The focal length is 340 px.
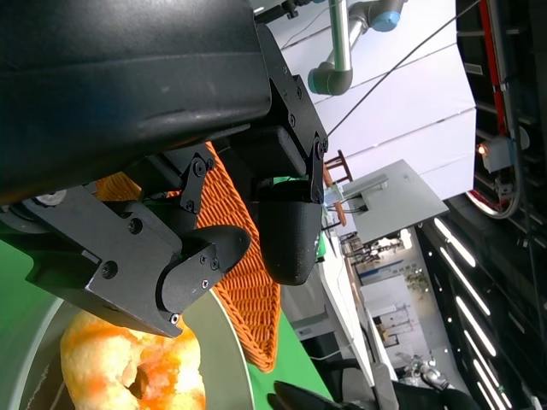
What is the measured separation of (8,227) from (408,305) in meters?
5.66

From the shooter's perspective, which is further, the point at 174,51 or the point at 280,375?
the point at 280,375

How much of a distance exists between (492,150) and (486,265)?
2.05 m

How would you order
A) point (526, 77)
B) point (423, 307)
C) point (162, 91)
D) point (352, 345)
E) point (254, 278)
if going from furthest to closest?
1. point (423, 307)
2. point (526, 77)
3. point (352, 345)
4. point (254, 278)
5. point (162, 91)

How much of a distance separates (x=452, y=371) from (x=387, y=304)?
62.16 inches

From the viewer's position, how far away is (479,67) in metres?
3.90

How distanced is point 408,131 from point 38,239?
215.6cm

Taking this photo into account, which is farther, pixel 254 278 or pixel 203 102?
pixel 254 278

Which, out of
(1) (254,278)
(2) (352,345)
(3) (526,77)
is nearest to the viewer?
(1) (254,278)

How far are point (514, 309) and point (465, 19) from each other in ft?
13.30

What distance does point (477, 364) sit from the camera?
17.038ft

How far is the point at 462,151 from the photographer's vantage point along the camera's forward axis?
6.839 ft

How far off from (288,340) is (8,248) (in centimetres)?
55.4

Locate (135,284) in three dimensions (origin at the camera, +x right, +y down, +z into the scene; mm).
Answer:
(-38, 21, 88)

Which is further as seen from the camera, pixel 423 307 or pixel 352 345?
pixel 423 307

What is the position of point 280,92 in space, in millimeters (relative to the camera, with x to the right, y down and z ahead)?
(1, -37, 110)

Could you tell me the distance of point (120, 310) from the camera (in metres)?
0.09

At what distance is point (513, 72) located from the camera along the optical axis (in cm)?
341.8

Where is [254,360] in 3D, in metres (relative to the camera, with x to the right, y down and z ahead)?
(-0.025, 0.155, 0.335)

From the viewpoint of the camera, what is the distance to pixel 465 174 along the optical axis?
7.266ft

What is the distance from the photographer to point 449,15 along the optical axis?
65.74 inches

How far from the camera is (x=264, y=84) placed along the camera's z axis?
0.297 ft

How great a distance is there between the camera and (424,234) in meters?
5.14
